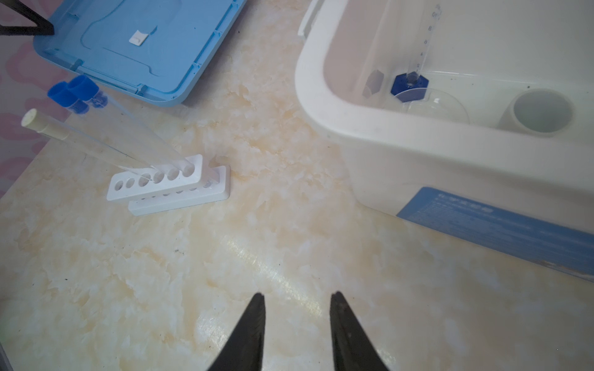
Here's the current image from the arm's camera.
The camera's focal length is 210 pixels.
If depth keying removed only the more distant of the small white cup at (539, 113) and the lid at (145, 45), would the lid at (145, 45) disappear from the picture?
yes

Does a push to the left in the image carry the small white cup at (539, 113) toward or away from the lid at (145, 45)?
toward

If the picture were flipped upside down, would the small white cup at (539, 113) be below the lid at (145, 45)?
no

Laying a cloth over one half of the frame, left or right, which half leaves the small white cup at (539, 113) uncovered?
left

